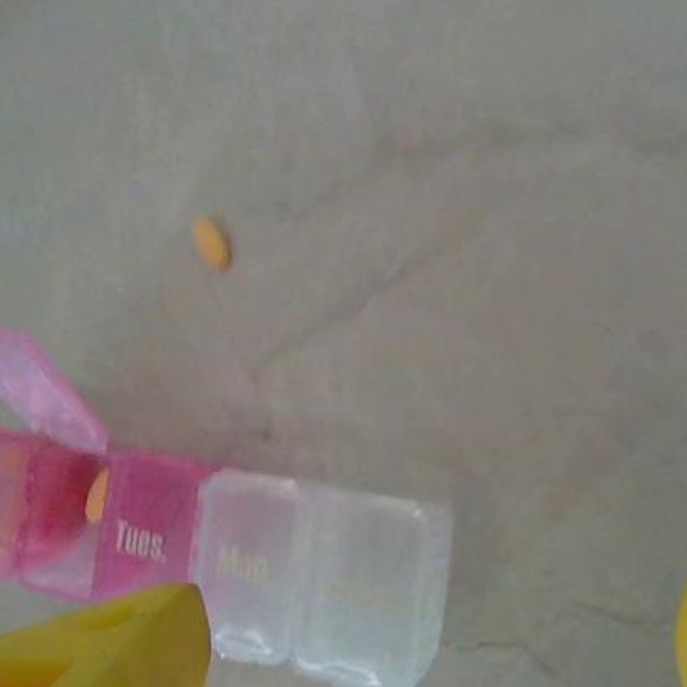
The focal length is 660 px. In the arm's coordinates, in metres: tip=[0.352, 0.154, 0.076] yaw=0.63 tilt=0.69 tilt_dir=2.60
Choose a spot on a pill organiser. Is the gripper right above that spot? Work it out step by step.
Pill organiser: pixel (235, 560)
Where the gripper would land: (519, 565)
Error right in the picture ≈ -0.062 m
Error up in the picture ≈ 0.001 m
Picture right, in the arm's axes = (cos(yaw), sin(yaw)) = (cos(0.63), sin(0.63)) = (0.808, 0.589)
Picture up, in the arm's axes = (-sin(yaw), cos(yaw)) = (-0.589, 0.808)
Move = error right × picture right + error up × picture up = -0.062 × (0.808, 0.589) + 0.001 × (-0.589, 0.808) = (-0.051, -0.036) m
New position = tip + move = (0.352, 0.154) + (-0.051, -0.036) = (0.301, 0.118) m
Distance to move = √((-0.051)² + (-0.036)²) = 0.062 m
Lined up (within 0.02 m)? 0.062 ≥ 0.02, so no
